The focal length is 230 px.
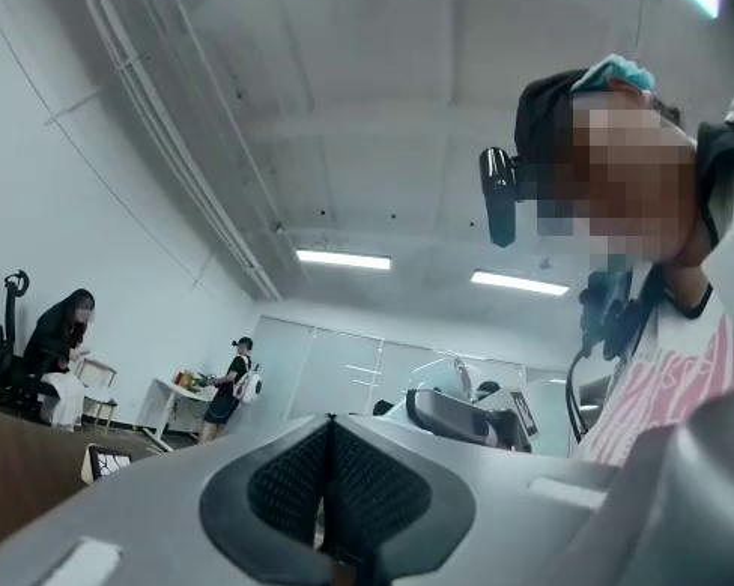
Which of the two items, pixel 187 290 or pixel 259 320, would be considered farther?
pixel 259 320

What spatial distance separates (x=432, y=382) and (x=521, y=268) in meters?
3.87

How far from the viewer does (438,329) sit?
11.600 feet

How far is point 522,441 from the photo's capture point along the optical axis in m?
0.18

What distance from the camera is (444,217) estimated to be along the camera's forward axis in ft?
9.98

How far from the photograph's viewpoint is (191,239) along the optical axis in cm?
239.3

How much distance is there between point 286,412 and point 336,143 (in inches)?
142.98

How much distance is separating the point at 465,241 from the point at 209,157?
142.71 inches

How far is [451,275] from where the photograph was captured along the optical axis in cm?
375.1

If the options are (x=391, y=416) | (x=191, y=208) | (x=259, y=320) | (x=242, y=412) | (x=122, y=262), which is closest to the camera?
(x=391, y=416)

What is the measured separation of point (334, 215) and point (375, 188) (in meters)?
0.78

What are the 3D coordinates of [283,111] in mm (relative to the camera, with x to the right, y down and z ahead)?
(-878, -2125, 2131)

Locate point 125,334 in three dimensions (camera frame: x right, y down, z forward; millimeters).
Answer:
(-2505, 406, 1555)

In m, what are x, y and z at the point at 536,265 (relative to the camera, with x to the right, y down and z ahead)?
(2.619, -0.449, 3.192)

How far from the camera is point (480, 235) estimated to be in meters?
3.13

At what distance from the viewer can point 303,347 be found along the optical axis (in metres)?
3.40

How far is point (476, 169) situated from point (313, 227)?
2413mm

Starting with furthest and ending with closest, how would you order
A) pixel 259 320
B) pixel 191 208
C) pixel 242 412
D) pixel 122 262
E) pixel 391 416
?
pixel 259 320 → pixel 242 412 → pixel 191 208 → pixel 122 262 → pixel 391 416

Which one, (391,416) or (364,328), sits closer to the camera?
(391,416)

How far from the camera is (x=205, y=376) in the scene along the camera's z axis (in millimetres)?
2604

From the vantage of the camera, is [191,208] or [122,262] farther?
[191,208]

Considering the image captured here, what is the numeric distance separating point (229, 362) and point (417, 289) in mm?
3439

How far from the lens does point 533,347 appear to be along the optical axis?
10.697ft
